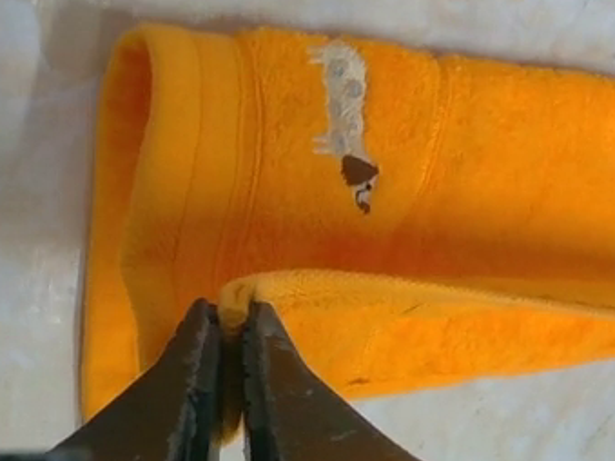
Of the spot at pixel 11,95 and the spot at pixel 363,456, which lies nearer to the camera? the spot at pixel 363,456
What's the range from the camera to the spot at pixel 546,184 in inches? Roughly is fine. Spell it out. eleven inches
How much distance separates the camera from the spot at pixel 28,173 in inches? Roughly is fine. Spell it out. seven inches
Estimate the true distance between the spot at pixel 28,173 and the spot at pixel 334,106. Report lengths in inches. Roughly is fine. Spell it out. three inches
Range to the spot at pixel 419,264 in inches? Roughly is fine. Spell it out. ten inches
From this vantage point, how far off is the spot at pixel 334,106 in inches? Roughly is fine. Spell it out. eight inches
Depth reading at the spot at pixel 418,89 in inches? Roughly is fine. Spell it out. nine inches
